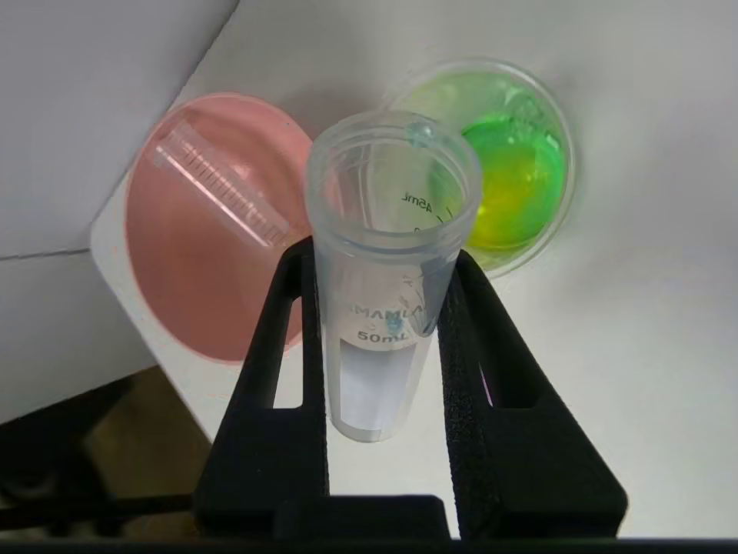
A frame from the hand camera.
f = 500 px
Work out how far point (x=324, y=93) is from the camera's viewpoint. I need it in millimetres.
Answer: It's roughly 320 millimetres from the lens.
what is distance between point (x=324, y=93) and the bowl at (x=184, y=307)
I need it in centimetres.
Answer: It's about 16 centimetres.
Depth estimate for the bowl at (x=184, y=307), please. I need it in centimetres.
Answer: The bowl at (x=184, y=307) sits about 31 centimetres away.
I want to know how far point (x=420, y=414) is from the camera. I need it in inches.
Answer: 13 inches, roughly.
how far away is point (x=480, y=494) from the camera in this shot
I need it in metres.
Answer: Close to 0.07 metres.
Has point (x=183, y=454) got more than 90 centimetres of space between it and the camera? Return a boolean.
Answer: True
